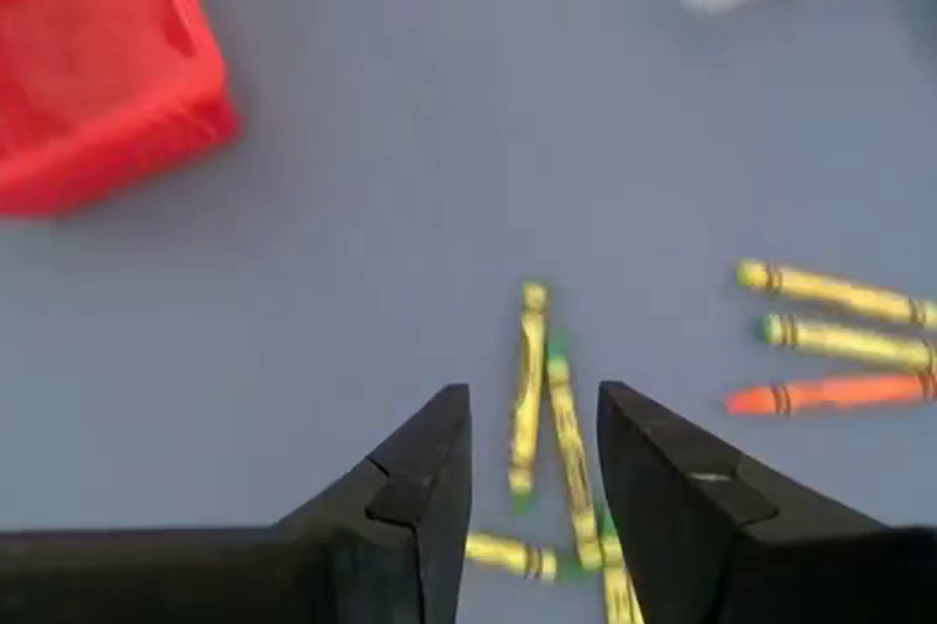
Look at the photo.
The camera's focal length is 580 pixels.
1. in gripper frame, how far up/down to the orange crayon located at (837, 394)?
down by 0.056 m
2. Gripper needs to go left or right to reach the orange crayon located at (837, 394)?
right
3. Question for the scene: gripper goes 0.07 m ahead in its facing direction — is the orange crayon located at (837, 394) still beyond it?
yes
